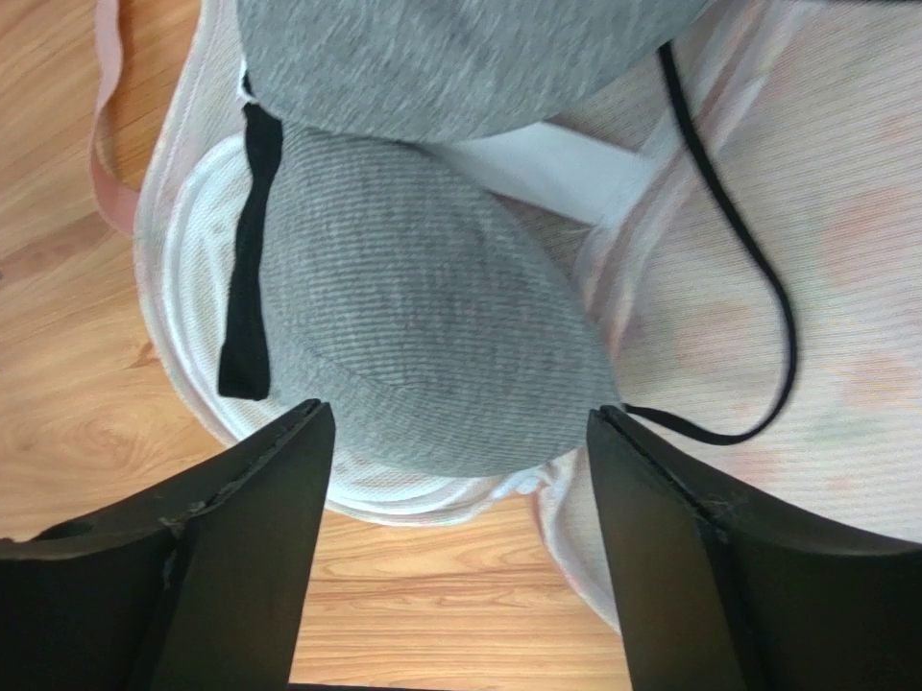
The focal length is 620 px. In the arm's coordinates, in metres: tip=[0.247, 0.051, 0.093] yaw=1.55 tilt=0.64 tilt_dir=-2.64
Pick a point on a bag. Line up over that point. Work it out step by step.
Bag: at (919, 259)
Going straight down, the gripper lands at: (506, 358)
Gap right in the image ≈ 0.109 m
Gap up in the image ≈ 0.029 m
Image right, in the arm's axes = (cos(yaw), sin(yaw)) = (cos(1.55), sin(1.55)) = (0.021, 1.000)
Image up, in the arm's axes = (-sin(yaw), cos(yaw)) = (-1.000, 0.021)
Move = gap right × image right + gap up × image up = 0.109 × (0.021, 1.000) + 0.029 × (-1.000, 0.021) = (-0.027, 0.110) m
New position = tip + move = (0.247, 0.051) + (-0.027, 0.110) = (0.220, 0.161) m
Distance to move = √((-0.027)² + 0.110²) = 0.113 m
Already lined up (within 0.02 m)? 0.113 ≥ 0.02, so no
